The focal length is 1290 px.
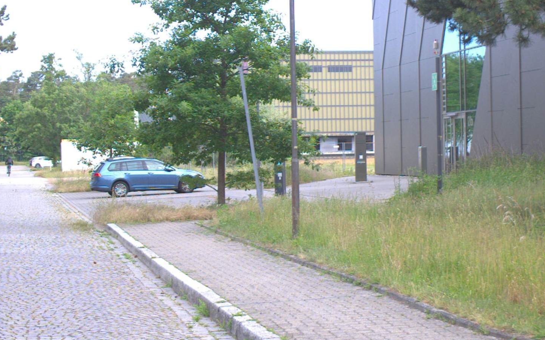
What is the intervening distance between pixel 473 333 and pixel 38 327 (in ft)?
13.2

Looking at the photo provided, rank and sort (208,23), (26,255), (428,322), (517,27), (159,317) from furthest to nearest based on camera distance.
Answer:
1. (208,23)
2. (26,255)
3. (517,27)
4. (159,317)
5. (428,322)

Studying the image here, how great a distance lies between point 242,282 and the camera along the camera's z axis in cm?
1474

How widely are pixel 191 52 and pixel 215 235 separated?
20.9 feet

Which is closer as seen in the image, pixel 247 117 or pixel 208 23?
pixel 247 117

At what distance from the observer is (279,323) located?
11.3m

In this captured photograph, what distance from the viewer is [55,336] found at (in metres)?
11.1

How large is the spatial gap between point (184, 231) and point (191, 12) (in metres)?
6.81

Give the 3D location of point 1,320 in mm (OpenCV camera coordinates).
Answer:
(-2545, 1404, 12038)

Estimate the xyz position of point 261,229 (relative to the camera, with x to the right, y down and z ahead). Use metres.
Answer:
(-0.17, 0.93, 20.32)

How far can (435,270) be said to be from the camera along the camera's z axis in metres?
13.2

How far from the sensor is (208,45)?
28.9 meters

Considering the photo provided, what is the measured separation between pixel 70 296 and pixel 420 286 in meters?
4.17

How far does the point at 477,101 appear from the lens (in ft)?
161

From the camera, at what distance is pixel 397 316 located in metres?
11.4

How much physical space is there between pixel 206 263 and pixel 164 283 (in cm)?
108

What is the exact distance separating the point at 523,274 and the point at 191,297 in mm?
5061

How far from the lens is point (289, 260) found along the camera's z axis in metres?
17.3

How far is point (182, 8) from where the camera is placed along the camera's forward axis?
1211 inches

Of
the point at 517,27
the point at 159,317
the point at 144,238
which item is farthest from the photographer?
the point at 144,238

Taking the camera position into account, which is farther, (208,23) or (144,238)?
(208,23)

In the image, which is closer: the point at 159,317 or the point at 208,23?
the point at 159,317

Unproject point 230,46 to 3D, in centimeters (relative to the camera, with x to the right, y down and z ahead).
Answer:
(-90, -264, 2768)
